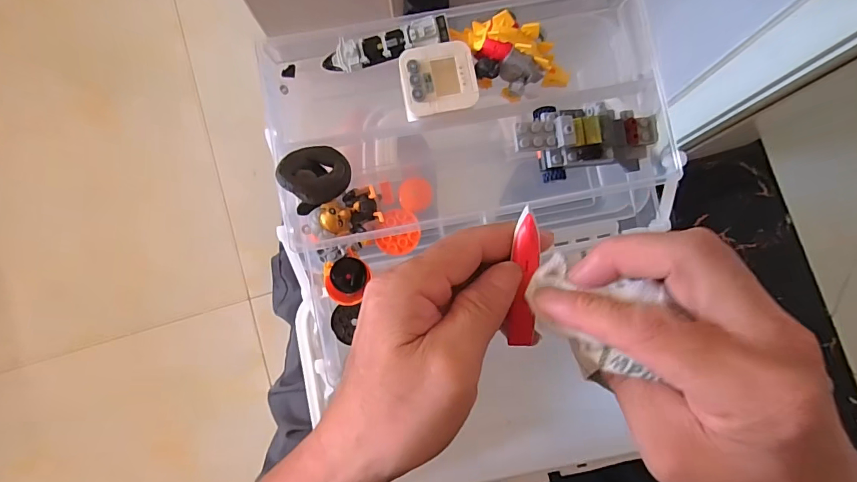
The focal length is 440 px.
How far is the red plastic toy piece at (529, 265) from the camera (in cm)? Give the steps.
Edges: (526, 206), (520, 346)
Actual size ~ 7.4 cm
Size in pixels = sqrt((526 - 520)**2 + (346 - 206)**2) = 140 px
Distance = focal length * actual size / size in pixels = 440 * 7.4 / 140 = 23.3 cm
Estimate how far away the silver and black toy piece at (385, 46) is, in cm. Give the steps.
Edges: (322, 61), (448, 28)
Actual size ~ 7.7 cm
Size in pixels = sqrt((448 - 322)**2 + (61 - 28)**2) = 130 px
Distance = focal length * actual size / size in pixels = 440 * 7.7 / 130 = 26.1 cm
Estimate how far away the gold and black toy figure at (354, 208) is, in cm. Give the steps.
Edges: (317, 218), (378, 206)
Actual size ~ 3.6 cm
Size in pixels = sqrt((378 - 317)**2 + (218 - 206)**2) = 62 px
Distance = focal length * actual size / size in pixels = 440 * 3.6 / 62 = 25.5 cm
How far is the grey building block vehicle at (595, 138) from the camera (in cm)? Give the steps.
Edges: (516, 149), (658, 131)
Actual size ~ 8.4 cm
Size in pixels = sqrt((658 - 516)**2 + (149 - 131)**2) = 143 px
Distance = focal length * actual size / size in pixels = 440 * 8.4 / 143 = 25.8 cm
